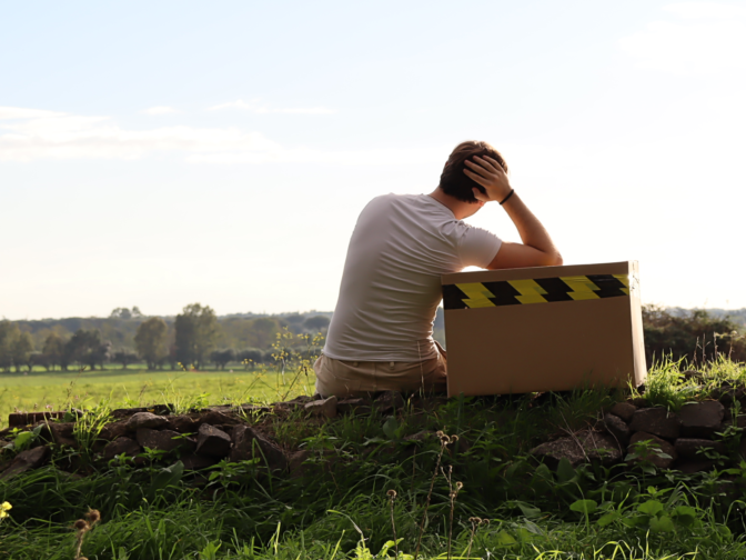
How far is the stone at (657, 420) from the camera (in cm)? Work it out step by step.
Opposite edges: (632, 416), (680, 426)
Physical size ≈ 27.8 cm
Apparent size = √((680 - 632)² + (426 - 416)²) = 49 px
Focal length ≈ 810 px
Distance = focal length × physical size / apparent size = 810 × 27.8 / 49 = 459.6 cm
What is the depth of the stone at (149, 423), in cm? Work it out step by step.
Opposite edges: (126, 423), (167, 419)
Physical size ≈ 23.9 cm
Apparent size = √((167 - 126)² + (423 - 419)²) = 41 px
Distance = focal length × physical size / apparent size = 810 × 23.9 / 41 = 472.2 cm
